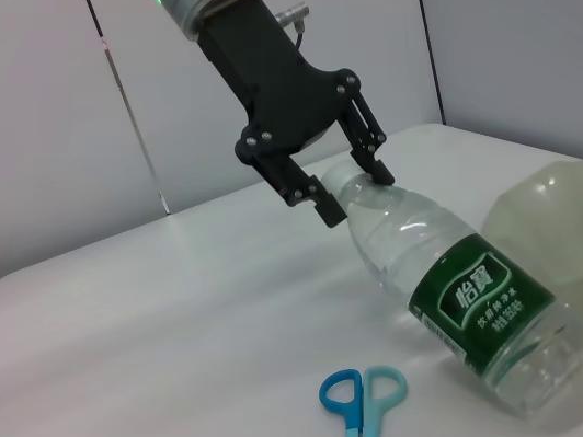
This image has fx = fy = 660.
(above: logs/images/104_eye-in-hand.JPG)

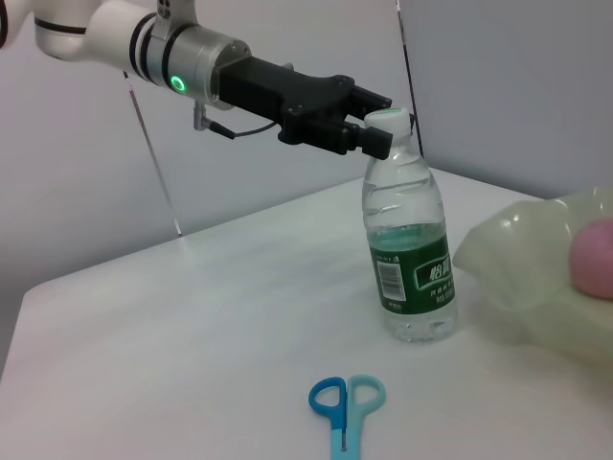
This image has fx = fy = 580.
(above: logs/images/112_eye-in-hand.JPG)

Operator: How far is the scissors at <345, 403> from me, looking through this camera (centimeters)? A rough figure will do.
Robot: 40
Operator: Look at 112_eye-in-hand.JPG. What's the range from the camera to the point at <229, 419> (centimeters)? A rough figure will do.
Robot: 42
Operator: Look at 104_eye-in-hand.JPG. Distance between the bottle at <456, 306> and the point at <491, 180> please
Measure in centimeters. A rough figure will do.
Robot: 36
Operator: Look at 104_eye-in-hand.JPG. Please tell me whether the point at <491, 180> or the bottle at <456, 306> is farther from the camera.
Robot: point at <491, 180>
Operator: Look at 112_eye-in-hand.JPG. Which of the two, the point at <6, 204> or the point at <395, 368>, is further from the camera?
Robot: point at <6, 204>
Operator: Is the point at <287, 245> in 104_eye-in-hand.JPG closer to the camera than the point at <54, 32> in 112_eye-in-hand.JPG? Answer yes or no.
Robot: No
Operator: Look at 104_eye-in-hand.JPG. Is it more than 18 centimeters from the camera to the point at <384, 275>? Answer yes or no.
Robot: Yes
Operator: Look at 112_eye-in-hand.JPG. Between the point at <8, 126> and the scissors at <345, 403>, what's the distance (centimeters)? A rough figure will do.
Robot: 60
